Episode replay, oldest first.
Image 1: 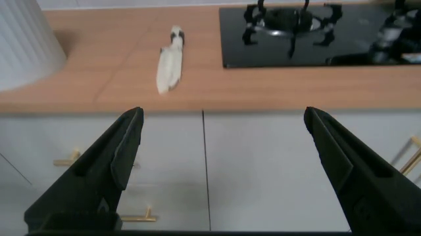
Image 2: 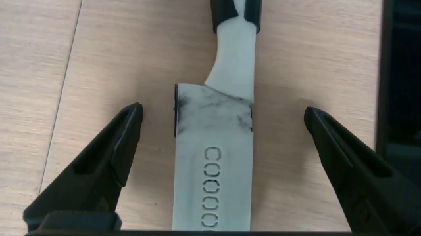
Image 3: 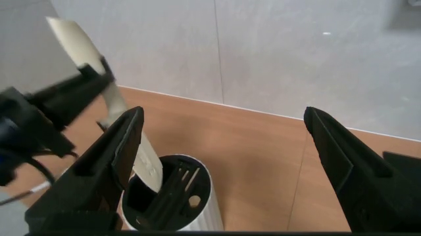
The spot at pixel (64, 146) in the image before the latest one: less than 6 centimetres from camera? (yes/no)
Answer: no
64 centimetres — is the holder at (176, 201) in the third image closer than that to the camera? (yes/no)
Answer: yes
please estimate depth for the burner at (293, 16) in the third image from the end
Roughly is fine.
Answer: ~50 centimetres
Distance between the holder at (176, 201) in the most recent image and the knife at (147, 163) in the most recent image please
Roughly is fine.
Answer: ~7 centimetres
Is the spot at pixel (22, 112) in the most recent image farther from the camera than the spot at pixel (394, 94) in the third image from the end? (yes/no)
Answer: no
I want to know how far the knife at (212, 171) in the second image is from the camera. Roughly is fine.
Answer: ~11 centimetres
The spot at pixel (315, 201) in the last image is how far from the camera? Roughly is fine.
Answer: ~49 centimetres
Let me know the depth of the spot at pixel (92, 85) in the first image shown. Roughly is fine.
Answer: ~36 centimetres
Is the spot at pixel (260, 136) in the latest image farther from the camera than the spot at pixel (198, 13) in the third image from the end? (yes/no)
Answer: yes
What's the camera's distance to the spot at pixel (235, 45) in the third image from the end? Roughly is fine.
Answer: ~42 centimetres
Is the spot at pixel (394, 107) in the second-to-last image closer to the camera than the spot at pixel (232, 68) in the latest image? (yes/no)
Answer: yes
